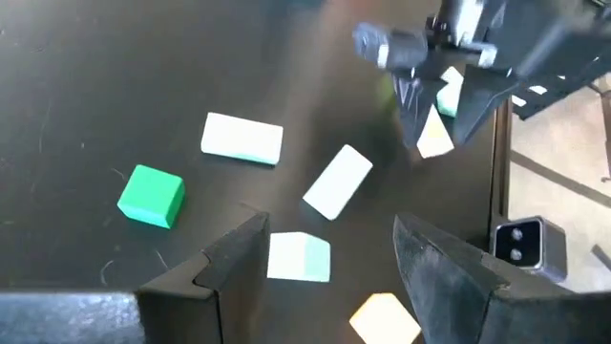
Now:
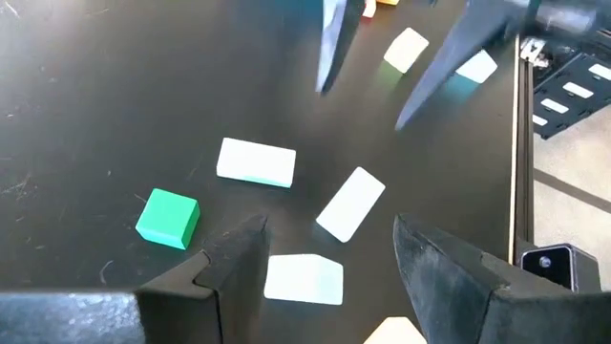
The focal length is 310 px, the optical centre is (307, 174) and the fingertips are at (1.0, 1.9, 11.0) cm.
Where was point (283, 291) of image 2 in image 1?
[271, 270]
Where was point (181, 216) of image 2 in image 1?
[166, 194]
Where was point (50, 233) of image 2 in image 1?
[24, 211]
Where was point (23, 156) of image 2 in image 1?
out of view
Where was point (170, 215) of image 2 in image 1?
[153, 193]
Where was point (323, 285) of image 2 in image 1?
[311, 263]
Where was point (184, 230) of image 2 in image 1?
[169, 209]
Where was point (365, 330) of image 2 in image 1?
[351, 306]
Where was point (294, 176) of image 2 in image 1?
[281, 153]
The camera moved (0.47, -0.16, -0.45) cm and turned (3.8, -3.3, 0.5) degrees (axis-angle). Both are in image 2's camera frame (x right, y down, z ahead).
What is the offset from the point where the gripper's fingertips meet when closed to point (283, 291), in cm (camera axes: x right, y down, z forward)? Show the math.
In image 1: (271, 270)
Lens distortion: small
With the camera's turn undone = (271, 270) rotated by (-3.8, 3.3, -0.5) degrees = (289, 293)
Shift in x = 289 - 283 = 6 px, too small to triangulate
Depth by eye ≈ 22.0 cm
Right of the camera = (x - centre x) × depth / focal length = (283 - 307) × 22.0 / 310 = -1.7 cm
Down from the camera = (y - centre y) × depth / focal length = (291 - 174) × 22.0 / 310 = 8.3 cm
From the fingertips = (right, down, depth) - fingertips = (-1.7, 8.3, 22.0) - (1.0, 1.9, 11.0) = (-2.7, 6.4, 11.0) cm
Between the fingers? no
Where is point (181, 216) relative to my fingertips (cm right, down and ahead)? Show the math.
In image 1: (166, 194)
Lens distortion: small
With the camera's turn undone = (166, 194) rotated by (-3.8, 3.3, -0.5) degrees = (186, 215)
Shift in x = 186 - 181 = 5 px, too small to triangulate
Depth by eye ≈ 20.2 cm
Right of the camera = (x - centre x) × depth / focal length = (181 - 307) × 20.2 / 310 = -8.2 cm
Down from the camera = (y - centre y) × depth / focal length = (216 - 174) × 20.2 / 310 = 2.7 cm
From the fingertips = (right, down, depth) - fingertips = (-8.2, 2.7, 20.2) - (1.0, 1.9, 11.0) = (-9.2, 0.8, 9.2) cm
Between the fingers? no
